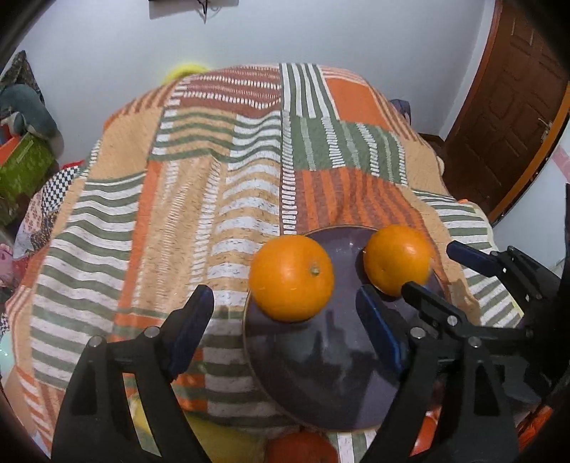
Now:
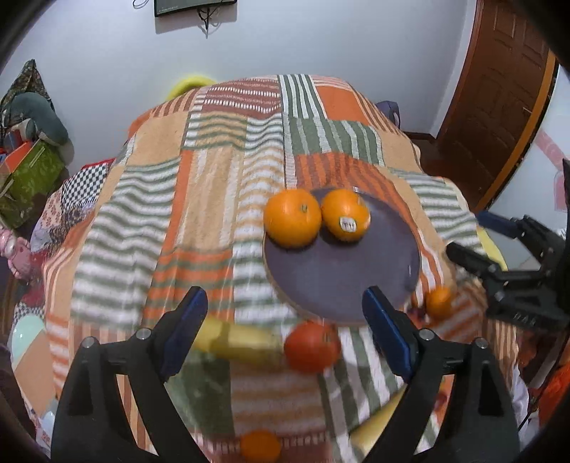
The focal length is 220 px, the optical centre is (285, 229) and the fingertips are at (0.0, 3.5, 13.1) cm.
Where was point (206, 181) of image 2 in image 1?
[173, 207]
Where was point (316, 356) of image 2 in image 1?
out of view
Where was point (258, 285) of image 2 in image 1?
[236, 375]
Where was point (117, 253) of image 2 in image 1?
[70, 305]
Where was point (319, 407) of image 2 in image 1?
out of view
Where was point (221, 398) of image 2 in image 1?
out of view
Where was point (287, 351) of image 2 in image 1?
[272, 459]
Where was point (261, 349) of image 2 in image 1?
[240, 458]
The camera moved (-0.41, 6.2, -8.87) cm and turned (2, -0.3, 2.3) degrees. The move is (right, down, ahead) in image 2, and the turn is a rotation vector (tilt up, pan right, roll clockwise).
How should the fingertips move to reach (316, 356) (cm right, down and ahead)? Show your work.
Match in image 1: out of view, so can't triangulate
Depth by eye ≈ 15.4 cm
Right of the camera ≈ 2.5 cm
Down from the camera ≈ 10.2 cm
From the fingertips = (right, down, depth) - fingertips = (2.5, 10.2, 15.4) - (0.0, 3.5, 13.1) = (2.5, 6.7, 2.3) cm
Is that point where the fingertips would close? no
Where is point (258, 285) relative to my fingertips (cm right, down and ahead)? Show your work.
Match in image 1: (236, 375)
Lens distortion: too large to triangulate
Depth by eye ≈ 22.7 cm
Right of the camera ≈ -3.0 cm
Down from the camera ≈ 5.9 cm
From the fingertips = (right, down, depth) - fingertips = (-3.0, 5.9, 22.7) - (0.0, 3.5, 13.1) = (-3.0, 2.4, 9.6) cm
Is that point where the fingertips would close? no
